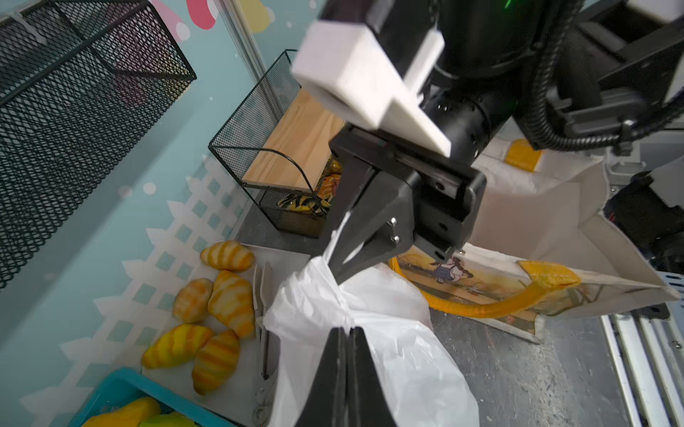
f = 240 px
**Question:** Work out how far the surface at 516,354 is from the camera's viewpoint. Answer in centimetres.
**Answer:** 35.8 cm.

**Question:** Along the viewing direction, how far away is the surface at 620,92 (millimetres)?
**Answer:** 154 mm.

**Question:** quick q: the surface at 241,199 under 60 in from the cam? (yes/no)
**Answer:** Yes.

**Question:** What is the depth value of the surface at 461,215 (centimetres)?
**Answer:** 13.6 cm.

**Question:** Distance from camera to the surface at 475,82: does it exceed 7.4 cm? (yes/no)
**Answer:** Yes.

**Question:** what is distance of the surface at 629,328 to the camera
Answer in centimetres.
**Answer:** 35.2 cm.

